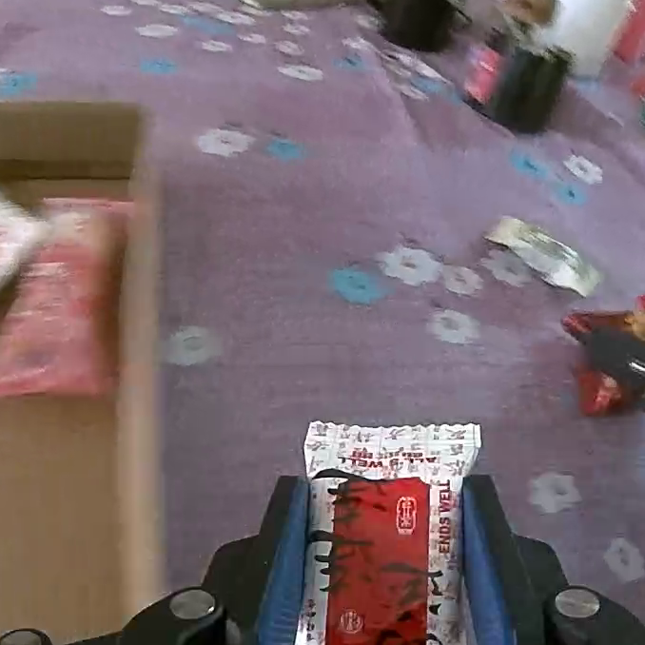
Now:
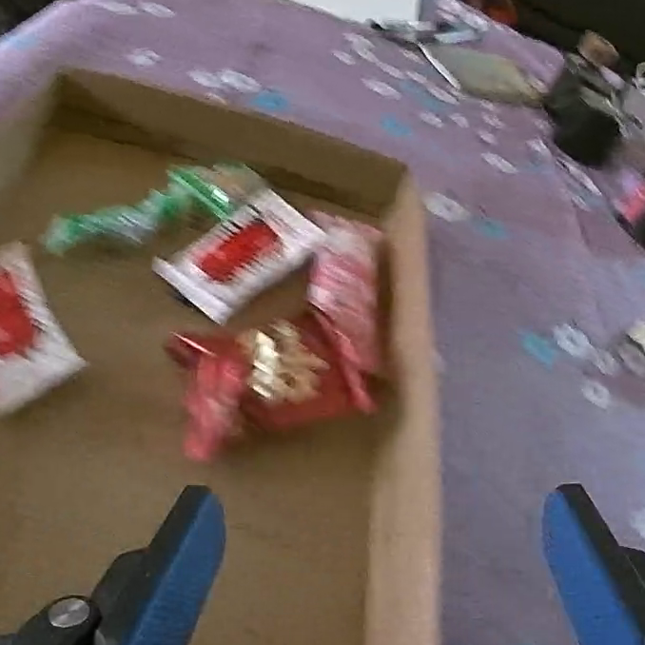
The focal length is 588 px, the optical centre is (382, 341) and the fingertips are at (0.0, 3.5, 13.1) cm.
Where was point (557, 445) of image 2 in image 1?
[389, 411]
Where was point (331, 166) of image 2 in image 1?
[56, 139]
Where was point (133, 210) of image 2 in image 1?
out of view
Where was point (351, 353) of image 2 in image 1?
[44, 370]
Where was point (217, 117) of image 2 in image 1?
out of view
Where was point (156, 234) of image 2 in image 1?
out of view
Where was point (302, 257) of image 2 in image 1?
[16, 263]
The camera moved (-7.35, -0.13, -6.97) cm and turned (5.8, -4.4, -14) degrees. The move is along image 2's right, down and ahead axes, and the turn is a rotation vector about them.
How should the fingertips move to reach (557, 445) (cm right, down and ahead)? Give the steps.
In image 1: (389, 411)
Lens distortion: small
Without the rotation = (389, 411) rotated by (-5.8, 4.4, 14) degrees = (410, 477)
Parallax in x = 410 − 557 = -147 px
Pixels from centre = 410 − 382 = 28 px
Depth = (focal length × move right − pixels from centre × move ahead) / parallax = (588 × (-7.35) − 28 × (-6.97)) / (-147) = (-4321.8 − (-195.16)) / (-147) = -4126.64 / (-147) = 28.1 cm
Right of the camera ≈ 8.7 cm
Down from the camera ≈ 5.2 cm
Offset = (right, down, depth) − fingertips = (8.7, 5.2, 28.1) − (0.0, 3.5, 13.1) = (8.7, 1.7, 15.0) cm
Between the fingers? no
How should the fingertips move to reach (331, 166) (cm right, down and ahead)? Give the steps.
In image 1: (56, 139)
Lens distortion: too large to triangulate
Estimated depth ≈ 29.7 cm
Right of the camera ≈ -2.7 cm
Down from the camera ≈ -9.1 cm
Offset = (right, down, depth) − fingertips = (-2.7, -9.1, 29.7) − (0.0, 3.5, 13.1) = (-2.7, -12.6, 16.6) cm
Between the fingers? no
